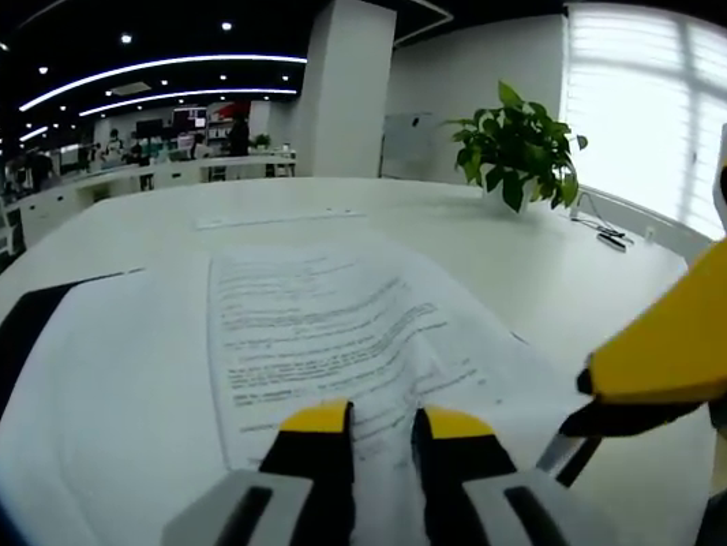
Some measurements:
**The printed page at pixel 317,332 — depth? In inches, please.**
About 6.8 in

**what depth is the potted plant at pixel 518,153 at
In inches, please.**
About 23.0 in

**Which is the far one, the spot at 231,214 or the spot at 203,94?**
The spot at 203,94

